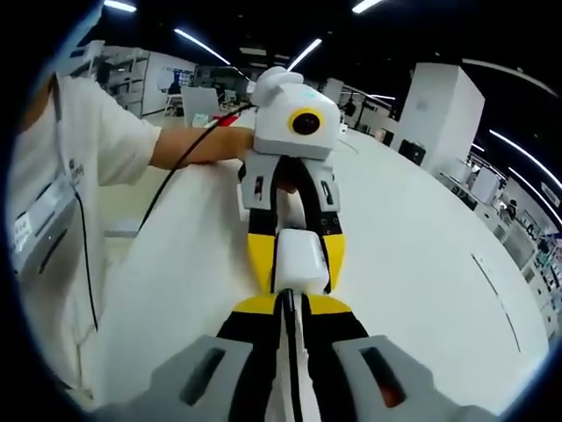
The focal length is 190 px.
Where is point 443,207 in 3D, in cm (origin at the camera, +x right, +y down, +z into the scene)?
(51.7, -2.5, 47.2)

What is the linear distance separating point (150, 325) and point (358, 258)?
207mm

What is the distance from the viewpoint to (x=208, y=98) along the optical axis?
1151mm

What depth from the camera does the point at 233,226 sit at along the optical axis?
191 mm

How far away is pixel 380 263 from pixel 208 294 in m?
0.18

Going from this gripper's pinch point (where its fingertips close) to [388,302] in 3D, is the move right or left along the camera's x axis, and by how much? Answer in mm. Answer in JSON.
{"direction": "right", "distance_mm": 84}

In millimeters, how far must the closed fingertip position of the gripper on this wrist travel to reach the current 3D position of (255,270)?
42

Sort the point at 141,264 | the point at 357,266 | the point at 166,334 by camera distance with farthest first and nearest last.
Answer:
1. the point at 357,266
2. the point at 141,264
3. the point at 166,334

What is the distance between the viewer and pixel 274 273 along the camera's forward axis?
13.0cm

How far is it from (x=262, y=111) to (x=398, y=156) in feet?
3.88

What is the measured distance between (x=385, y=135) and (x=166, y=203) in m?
4.16

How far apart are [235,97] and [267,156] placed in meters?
6.22

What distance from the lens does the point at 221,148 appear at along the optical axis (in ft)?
0.86

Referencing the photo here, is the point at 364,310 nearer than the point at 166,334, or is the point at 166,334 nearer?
the point at 166,334

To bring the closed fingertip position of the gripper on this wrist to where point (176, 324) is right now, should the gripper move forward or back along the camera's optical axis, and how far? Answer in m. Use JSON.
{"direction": "back", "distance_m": 0.034}

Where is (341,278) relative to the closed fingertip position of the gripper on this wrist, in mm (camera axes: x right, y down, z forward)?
(36, 6, 39)

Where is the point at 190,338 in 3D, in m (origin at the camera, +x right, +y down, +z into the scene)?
(-0.068, 0.083, 0.090)

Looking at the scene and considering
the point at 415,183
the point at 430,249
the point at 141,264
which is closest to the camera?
the point at 141,264

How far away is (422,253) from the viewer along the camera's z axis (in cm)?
22.9

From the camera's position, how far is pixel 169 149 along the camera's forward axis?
0.889ft

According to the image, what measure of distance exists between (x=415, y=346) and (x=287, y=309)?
0.428 feet

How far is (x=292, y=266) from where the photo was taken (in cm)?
12.3

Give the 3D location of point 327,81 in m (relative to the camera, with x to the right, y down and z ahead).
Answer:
(1.148, -4.260, 4.763)

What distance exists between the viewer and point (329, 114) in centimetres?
13.8

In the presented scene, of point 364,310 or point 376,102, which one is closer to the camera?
point 364,310

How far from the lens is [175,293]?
113 mm

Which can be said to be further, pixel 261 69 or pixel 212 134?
pixel 261 69
